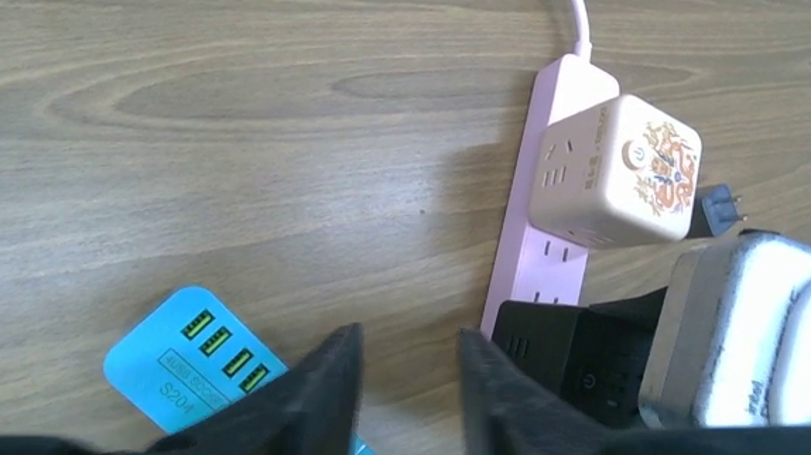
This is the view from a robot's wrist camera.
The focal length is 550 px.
If this image were mirrored left-to-right, would the pink power strip then be to the right or left of the plug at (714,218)? right
To keep the plug from colliding with the pink power strip, which sideways direction in the image should it not be moved, left or right? left
If this photo were flipped horizontally, which side would the cream cube adapter be on, left or right? left
For an observer way out past the cream cube adapter and the plug, facing the camera, which would be the background object, the cream cube adapter or the plug? the cream cube adapter
If the gripper sweeps from the far left of the camera view to the far right, does it pass the cream cube adapter before or after passing its current position? after
If a sensor reports each object's distance from the lens in meters, which reading would be higher, the cream cube adapter or the plug? the plug
